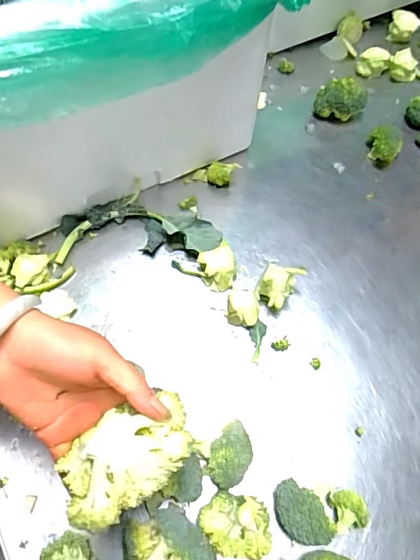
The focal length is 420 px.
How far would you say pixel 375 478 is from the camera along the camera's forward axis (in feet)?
1.383

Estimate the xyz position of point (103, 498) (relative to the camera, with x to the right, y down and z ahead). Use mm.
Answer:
(-70, 145, 277)

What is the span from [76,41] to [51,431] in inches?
12.35

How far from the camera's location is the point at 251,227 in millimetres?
563

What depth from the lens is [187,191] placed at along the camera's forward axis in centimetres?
59.4

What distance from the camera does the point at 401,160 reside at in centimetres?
61.4

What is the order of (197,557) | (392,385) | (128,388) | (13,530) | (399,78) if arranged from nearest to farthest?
(128,388), (197,557), (13,530), (392,385), (399,78)

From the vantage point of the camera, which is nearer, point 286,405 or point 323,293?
point 286,405

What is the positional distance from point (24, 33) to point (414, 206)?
1.672 feet

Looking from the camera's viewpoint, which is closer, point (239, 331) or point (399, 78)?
point (239, 331)

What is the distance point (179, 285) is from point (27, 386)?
257mm

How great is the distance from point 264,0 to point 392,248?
331 mm

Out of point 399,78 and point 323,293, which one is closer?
point 323,293

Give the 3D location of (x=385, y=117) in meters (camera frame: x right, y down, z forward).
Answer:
(0.273, -0.254, 0.650)

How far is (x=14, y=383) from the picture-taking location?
0.286 meters

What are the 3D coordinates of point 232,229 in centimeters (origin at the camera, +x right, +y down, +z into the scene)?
(3.0, -6.8, 55.8)

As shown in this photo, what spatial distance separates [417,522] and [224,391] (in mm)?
225

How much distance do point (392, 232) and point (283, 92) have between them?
11.83 inches

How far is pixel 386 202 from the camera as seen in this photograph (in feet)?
1.920

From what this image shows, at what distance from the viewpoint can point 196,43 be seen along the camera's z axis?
15.87 inches

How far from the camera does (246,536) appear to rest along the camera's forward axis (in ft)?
1.190

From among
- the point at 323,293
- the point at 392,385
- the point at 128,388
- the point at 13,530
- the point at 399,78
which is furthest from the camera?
the point at 399,78

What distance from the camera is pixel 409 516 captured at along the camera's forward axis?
406mm
